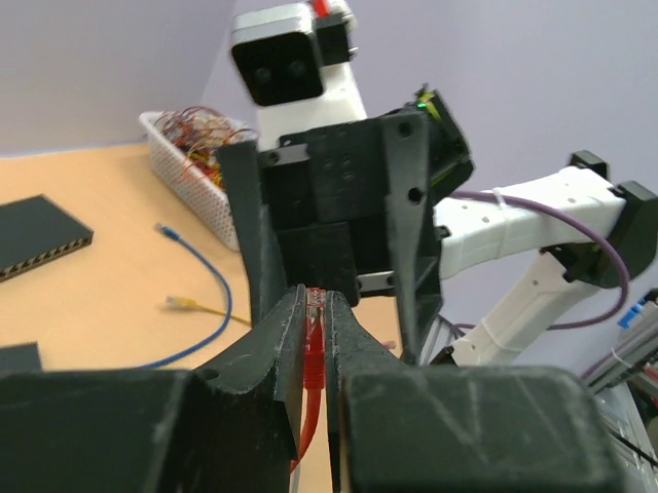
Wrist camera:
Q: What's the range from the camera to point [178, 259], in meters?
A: 0.648 meters
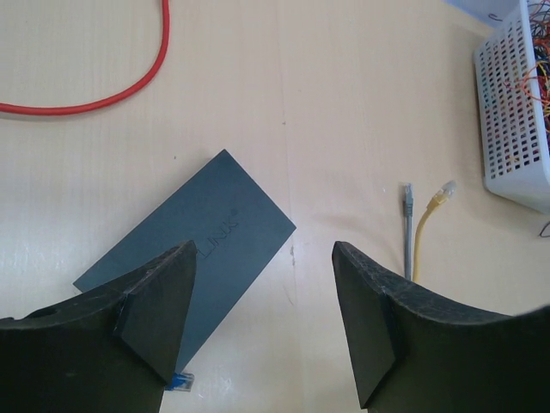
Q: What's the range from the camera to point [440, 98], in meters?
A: 0.525 meters
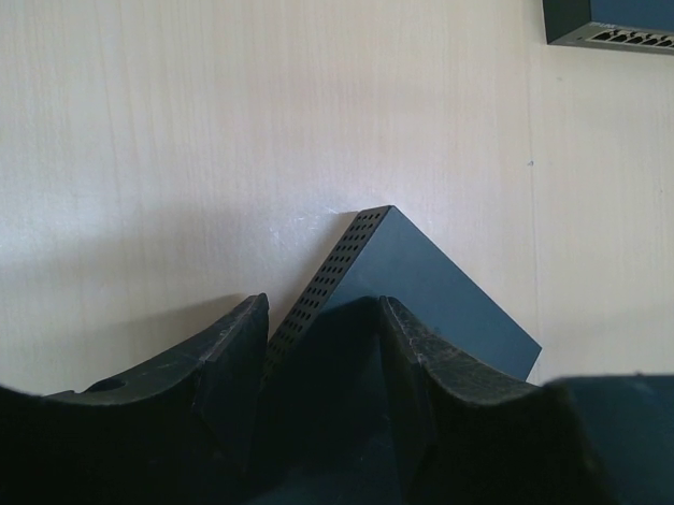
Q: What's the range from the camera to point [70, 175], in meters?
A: 0.130 meters
